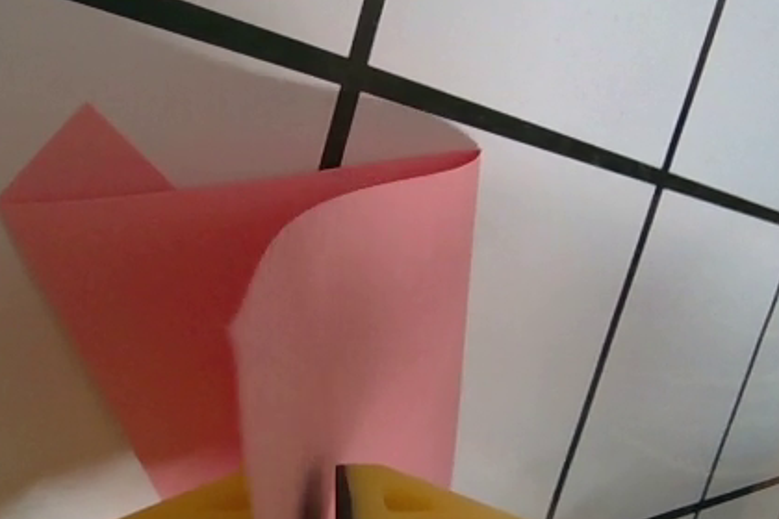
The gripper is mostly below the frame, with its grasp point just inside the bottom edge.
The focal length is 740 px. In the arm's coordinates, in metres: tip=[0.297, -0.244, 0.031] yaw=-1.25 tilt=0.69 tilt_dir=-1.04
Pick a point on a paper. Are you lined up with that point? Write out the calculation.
Paper: at (191, 284)
Spot straight below the gripper: (248, 435)
Offset right in the picture ≈ -0.008 m
Offset up in the picture ≈ 0.025 m
Picture right, in the arm's axes = (cos(yaw), sin(yaw)) = (cos(-1.25), sin(-1.25)) = (0.315, -0.949)
Picture up, in the arm's axes = (-sin(yaw), cos(yaw)) = (0.949, 0.315)
Move = offset right × picture right + offset up × picture up = -0.008 × (0.315, -0.949) + 0.025 × (0.949, 0.315) = (0.021, 0.015) m
Goal = tip + move = (0.297, -0.244) + (0.021, 0.015) = (0.318, -0.229) m
Distance to move = √(0.021² + 0.015²) = 0.026 m
Lined up (within 0.02 m)? 0.026 ≥ 0.02, so no
